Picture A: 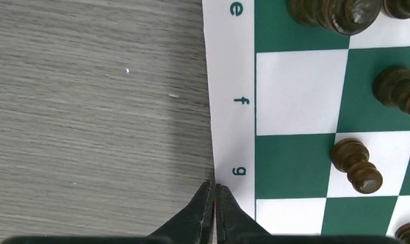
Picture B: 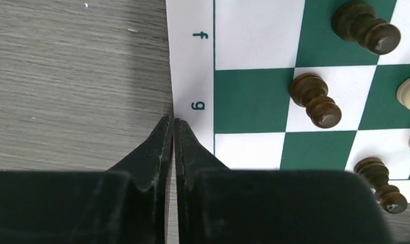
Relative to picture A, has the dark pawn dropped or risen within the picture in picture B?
risen
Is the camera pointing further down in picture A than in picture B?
no
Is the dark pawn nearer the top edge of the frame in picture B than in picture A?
yes
